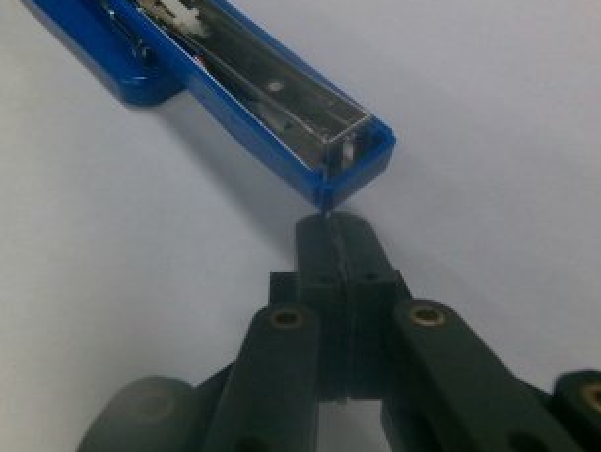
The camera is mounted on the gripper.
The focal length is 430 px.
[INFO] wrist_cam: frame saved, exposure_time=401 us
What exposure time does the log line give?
The exposure time in the log is 401 us.
depth of pixel column 200, row 295
118 mm
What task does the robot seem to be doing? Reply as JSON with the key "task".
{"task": "reaching toward or pushing a blue object on a pale surface"}
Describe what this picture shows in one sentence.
A dark gripper with its fingers closed points at the corner of a blue object with a clear section, lying on a plain pale surface.
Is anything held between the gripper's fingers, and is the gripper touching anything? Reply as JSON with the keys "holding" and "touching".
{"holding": null, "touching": "unclear; the fingertips are at or very near the corner of the blue object"}
